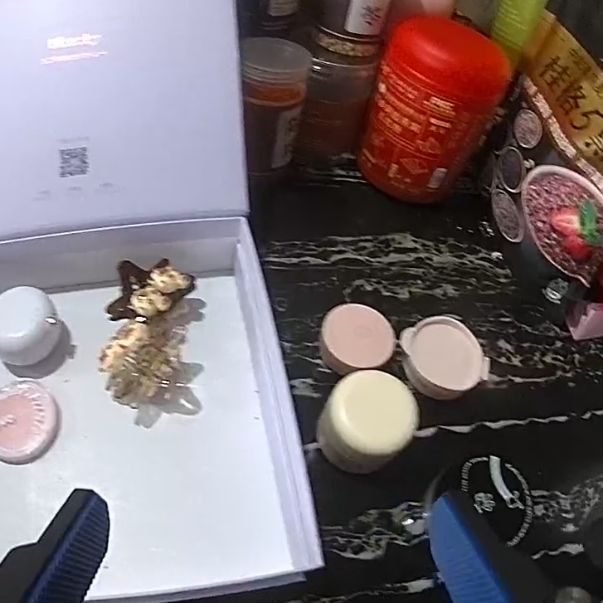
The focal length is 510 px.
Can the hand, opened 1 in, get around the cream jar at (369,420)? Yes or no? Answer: No
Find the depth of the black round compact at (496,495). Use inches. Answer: 11 in
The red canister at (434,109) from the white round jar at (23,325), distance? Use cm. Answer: 33 cm
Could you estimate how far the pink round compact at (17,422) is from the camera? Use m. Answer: 0.29 m
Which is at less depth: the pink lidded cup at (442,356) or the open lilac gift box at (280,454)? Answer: The open lilac gift box
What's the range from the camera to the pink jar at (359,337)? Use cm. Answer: 34 cm
